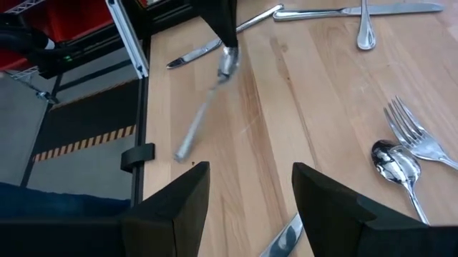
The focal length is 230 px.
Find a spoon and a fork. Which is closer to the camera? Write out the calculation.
Spoon: at (230, 60), depth ~ 31.5 cm
Fork: at (416, 138), depth ~ 23.3 cm
Comparison: 23.3 < 31.5
Closer to the camera: fork
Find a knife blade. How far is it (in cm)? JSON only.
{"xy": [293, 232], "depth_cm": 23.3}
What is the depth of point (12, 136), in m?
1.952
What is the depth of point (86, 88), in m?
1.898
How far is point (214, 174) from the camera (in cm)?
29.3
